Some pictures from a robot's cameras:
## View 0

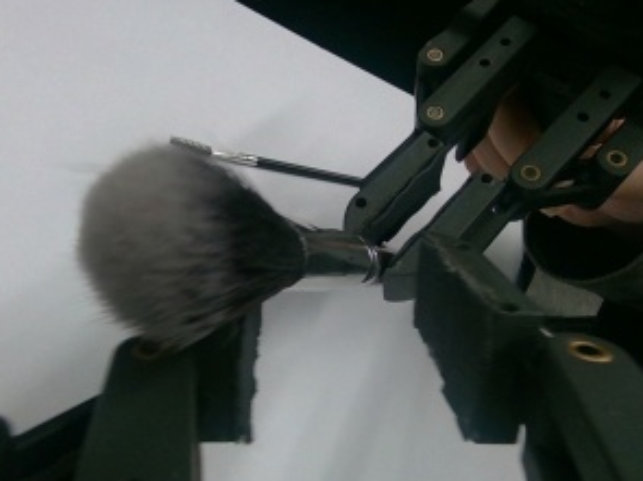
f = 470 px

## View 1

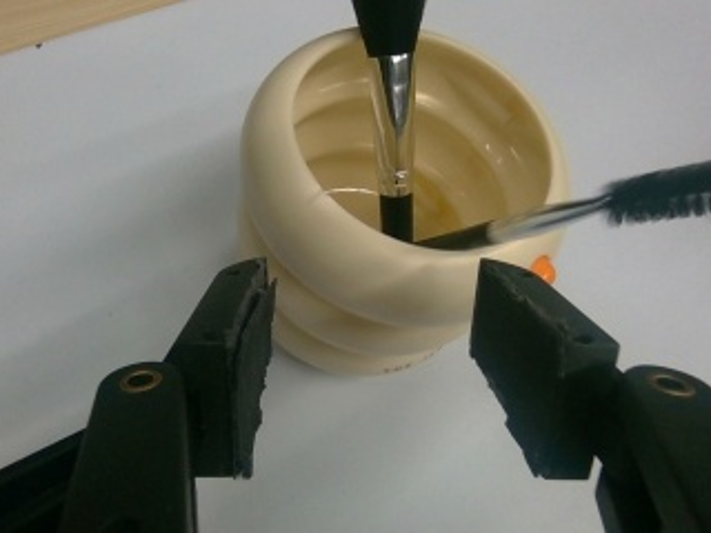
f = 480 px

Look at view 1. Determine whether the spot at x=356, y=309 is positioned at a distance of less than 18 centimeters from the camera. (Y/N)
Y.
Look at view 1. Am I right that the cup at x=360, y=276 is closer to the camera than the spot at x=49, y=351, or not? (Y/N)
Y.
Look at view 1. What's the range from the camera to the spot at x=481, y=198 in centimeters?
~18.4 centimeters.
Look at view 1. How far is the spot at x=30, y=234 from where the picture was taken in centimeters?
~20.0 centimeters.
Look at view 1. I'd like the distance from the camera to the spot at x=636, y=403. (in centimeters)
~6.5 centimeters.
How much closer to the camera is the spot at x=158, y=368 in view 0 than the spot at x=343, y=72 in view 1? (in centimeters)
9.7 centimeters.
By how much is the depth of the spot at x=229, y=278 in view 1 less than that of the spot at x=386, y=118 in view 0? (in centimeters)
35.9 centimeters.
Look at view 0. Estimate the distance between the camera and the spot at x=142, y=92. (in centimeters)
~32.0 centimeters.
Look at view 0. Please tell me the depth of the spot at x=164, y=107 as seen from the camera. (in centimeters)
~31.8 centimeters.
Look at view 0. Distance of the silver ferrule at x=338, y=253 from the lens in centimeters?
~11.0 centimeters.
